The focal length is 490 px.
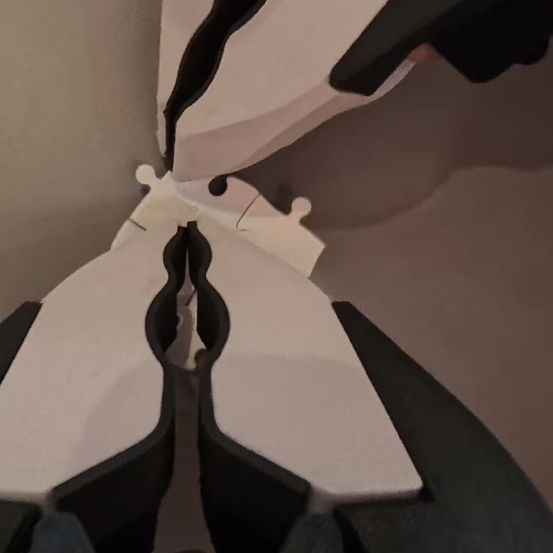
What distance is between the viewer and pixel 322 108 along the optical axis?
0.100 metres

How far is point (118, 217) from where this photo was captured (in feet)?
0.457

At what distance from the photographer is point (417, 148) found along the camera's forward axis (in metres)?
0.168

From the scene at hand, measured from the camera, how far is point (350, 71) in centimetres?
8.9

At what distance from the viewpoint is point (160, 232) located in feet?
0.374

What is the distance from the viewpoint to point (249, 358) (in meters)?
0.084

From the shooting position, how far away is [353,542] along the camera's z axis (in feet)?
0.204

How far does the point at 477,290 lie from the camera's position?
0.581 ft

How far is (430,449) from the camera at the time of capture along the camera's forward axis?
0.243 ft
